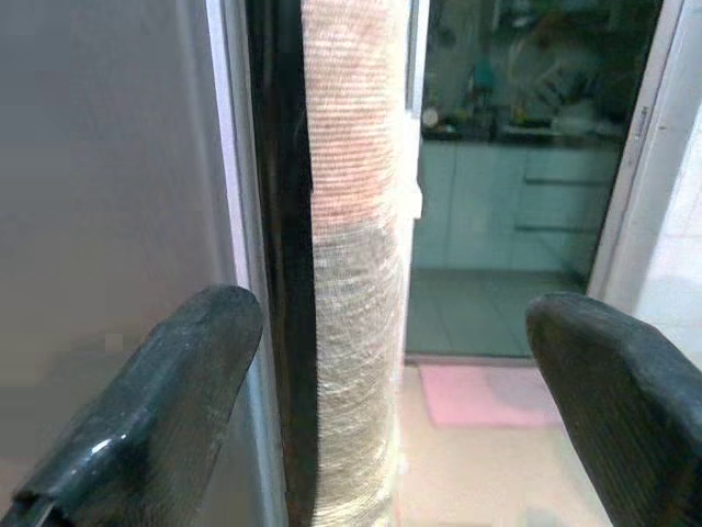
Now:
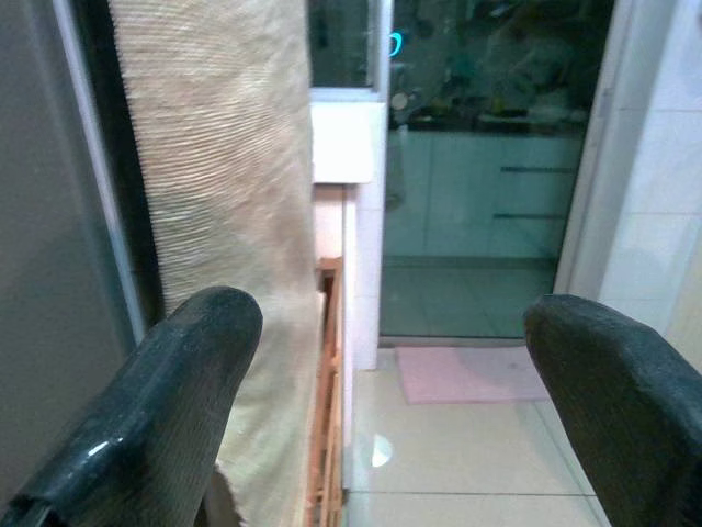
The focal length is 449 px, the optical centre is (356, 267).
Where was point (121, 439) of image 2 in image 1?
on the gripper
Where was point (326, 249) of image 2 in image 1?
hidden
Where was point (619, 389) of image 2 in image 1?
on the gripper
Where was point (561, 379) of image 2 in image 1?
on the gripper
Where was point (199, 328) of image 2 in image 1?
on the gripper
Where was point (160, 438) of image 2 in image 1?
on the gripper
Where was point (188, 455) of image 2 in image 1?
on the gripper
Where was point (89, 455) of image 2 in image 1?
on the gripper
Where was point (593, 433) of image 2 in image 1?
on the gripper
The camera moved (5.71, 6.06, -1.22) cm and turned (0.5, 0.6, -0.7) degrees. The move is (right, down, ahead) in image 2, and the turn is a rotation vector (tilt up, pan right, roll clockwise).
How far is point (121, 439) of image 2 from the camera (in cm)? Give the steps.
Same point in image 1: it moves with the camera, so can't triangulate
Depth by eye ~ 5.6 cm
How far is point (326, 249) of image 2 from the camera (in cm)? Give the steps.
Same point in image 1: hidden, so can't triangulate
Depth by eye ~ 77.4 cm
